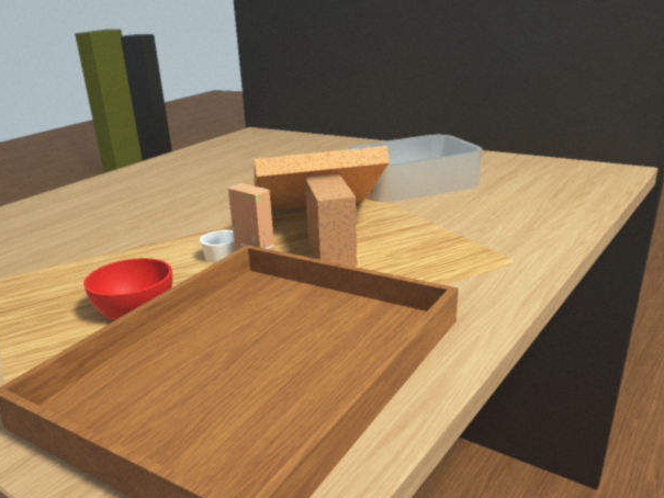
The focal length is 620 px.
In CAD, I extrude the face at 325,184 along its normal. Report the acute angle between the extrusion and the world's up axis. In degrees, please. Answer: 0°.
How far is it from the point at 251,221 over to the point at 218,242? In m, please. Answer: 0.101 m.
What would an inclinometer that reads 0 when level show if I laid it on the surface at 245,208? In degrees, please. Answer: 90°.
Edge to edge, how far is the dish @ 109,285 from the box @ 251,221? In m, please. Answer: 0.102 m.
